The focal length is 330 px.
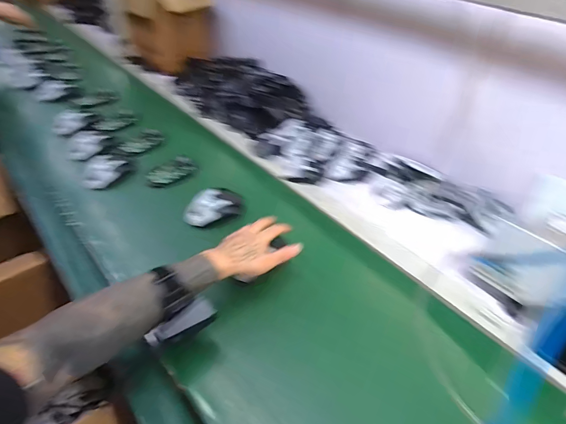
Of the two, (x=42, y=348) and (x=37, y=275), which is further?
(x=37, y=275)

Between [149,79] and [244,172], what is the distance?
0.635 m

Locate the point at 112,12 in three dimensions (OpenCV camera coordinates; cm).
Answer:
(-57.5, -67.4, 110.6)

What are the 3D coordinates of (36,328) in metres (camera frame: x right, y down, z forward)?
(-0.242, 0.115, 0.323)

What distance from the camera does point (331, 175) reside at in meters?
0.781

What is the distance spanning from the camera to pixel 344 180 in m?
0.782

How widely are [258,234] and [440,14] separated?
54.0 centimetres

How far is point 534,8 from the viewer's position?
0.546 metres

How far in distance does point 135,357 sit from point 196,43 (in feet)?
3.633

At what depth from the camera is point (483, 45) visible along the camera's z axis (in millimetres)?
616

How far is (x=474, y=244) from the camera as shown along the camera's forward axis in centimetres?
64.2

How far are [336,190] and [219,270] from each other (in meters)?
0.382

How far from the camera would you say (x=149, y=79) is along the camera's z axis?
3.739 ft

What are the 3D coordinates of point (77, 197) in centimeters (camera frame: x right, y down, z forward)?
(-42.1, -3.0, 67.2)

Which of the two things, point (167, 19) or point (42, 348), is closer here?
point (42, 348)

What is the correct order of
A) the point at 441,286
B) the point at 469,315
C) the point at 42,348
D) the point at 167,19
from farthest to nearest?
the point at 167,19
the point at 441,286
the point at 469,315
the point at 42,348

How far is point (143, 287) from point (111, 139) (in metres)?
0.542

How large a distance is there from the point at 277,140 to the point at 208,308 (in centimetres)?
54.4

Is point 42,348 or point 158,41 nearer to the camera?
point 42,348

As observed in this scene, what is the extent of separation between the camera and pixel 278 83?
1.039 meters

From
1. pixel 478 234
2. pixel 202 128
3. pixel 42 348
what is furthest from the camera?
pixel 202 128

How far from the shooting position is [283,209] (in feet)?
2.229

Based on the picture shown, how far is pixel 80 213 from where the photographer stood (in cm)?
66.4
